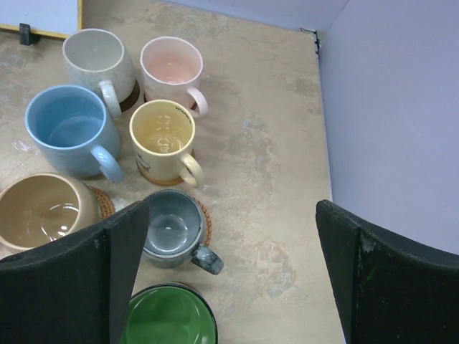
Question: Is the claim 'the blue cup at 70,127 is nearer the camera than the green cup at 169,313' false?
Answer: Yes

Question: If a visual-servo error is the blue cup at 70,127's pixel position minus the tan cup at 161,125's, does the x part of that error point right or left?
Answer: Left

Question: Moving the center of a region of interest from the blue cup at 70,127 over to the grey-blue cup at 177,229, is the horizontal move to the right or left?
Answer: Right

